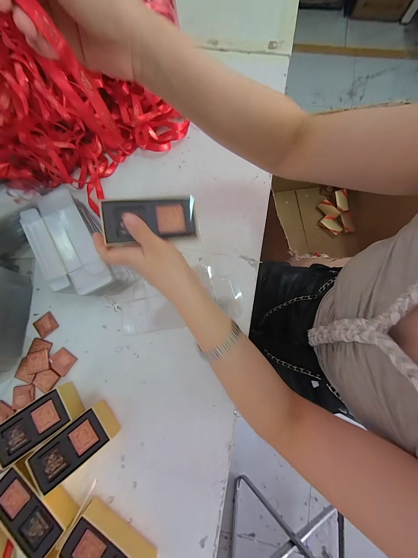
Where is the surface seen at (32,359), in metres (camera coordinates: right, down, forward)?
(-0.291, 0.132, 0.328)

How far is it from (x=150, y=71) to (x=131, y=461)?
0.494m

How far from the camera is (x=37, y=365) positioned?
1.067 feet

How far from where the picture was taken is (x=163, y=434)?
306 millimetres

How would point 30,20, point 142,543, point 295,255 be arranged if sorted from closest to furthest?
point 30,20, point 142,543, point 295,255

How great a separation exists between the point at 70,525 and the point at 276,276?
0.552 metres

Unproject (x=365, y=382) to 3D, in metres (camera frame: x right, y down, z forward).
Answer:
(0.167, 0.110, 0.212)

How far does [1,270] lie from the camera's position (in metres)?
0.321

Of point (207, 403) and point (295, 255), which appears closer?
point (207, 403)

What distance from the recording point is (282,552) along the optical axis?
1.945 feet

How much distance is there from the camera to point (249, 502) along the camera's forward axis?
2.873 feet

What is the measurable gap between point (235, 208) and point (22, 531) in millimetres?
563

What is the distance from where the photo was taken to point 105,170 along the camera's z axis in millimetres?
400

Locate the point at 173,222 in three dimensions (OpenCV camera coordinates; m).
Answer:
(-0.046, -0.072, 0.256)

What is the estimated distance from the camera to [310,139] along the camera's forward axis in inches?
9.82

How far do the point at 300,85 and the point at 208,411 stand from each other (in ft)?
5.973

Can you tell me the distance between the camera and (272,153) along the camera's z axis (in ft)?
0.897

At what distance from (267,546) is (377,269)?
4.152 ft

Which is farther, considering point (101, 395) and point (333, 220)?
point (333, 220)

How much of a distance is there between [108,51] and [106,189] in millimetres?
236

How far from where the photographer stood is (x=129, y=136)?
406mm

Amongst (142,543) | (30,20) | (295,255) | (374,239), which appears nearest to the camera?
(30,20)

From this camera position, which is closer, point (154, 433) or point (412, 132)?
point (412, 132)
